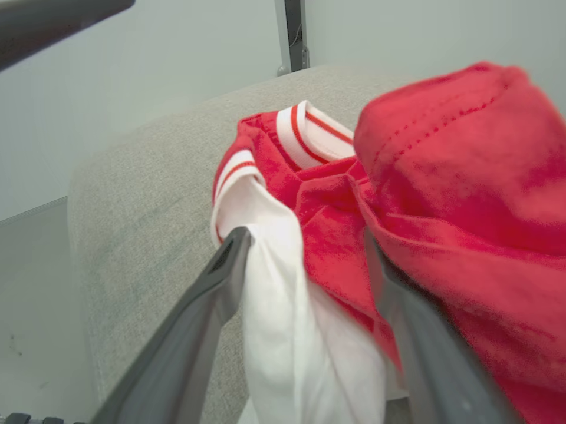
Q: Report the point-to-point distance between point (312,159) and point (124,40).
(A) 1.31 m
(B) 0.72 m
(C) 0.40 m
(D) 0.22 m
A: B
Q: Which of these two is further from the camera: point (178,349), point (312,159)?
(A) point (312,159)
(B) point (178,349)
A: A
Q: Estimate the distance from the camera to point (211,72).
(A) 0.16 m
(B) 0.36 m
(C) 0.79 m
A: C
Q: Estimate depth: point (349,50).
(A) 0.84 m
(B) 1.42 m
A: A
